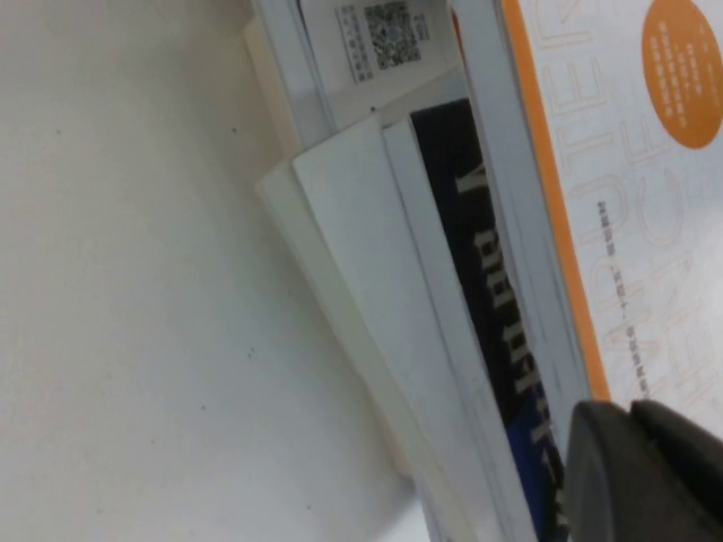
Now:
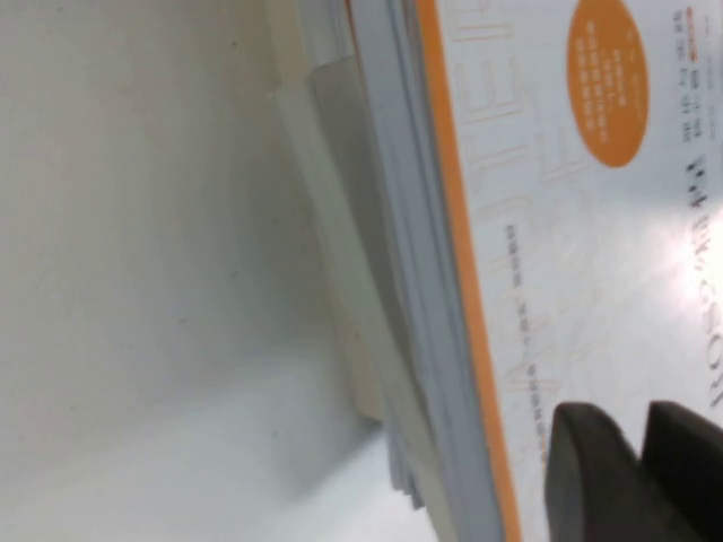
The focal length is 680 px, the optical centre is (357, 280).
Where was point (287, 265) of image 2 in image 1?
[308, 335]
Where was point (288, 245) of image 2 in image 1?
[307, 314]
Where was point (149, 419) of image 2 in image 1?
[182, 503]
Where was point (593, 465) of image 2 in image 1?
on the gripper
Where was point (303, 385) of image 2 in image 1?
[336, 451]
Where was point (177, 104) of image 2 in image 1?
[182, 197]
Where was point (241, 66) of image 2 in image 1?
[243, 149]
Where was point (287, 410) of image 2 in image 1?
[322, 478]
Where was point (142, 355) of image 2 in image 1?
[169, 441]
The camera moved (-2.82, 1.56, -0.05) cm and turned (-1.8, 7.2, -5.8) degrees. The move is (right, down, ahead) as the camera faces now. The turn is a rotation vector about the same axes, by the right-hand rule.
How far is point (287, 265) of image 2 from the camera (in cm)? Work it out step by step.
Same point in image 1: (308, 335)
Lens distortion: small
With the camera's turn undone = (308, 335) rotated by (1.8, -7.2, 5.8) degrees = (217, 305)
Shift in x = 217 − 287 = -70 px
Pixels from centre = 217 − 357 = -140 px
Depth = (focal length × move right − pixels from centre × move ahead) / shift = (680 × (-2.82) − (-140) × (-0.05)) / (-70) = (-1917.6 − 7) / (-70) = -1924.6 / (-70) = 27.5 cm
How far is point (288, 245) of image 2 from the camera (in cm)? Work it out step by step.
Same point in image 1: (307, 314)
Lens distortion: small
With the camera's turn undone = (307, 314) rotated by (1.8, -7.2, 5.8) degrees = (218, 283)
Shift in x = 218 − 288 = -70 px
Pixels from centre = 218 − 357 = -139 px
Depth = (focal length × move right − pixels from centre × move ahead) / shift = (680 × (-2.82) − (-139) × (-0.05)) / (-70) = (-1917.6 − 6.95) / (-70) = -1924.55 / (-70) = 27.5 cm
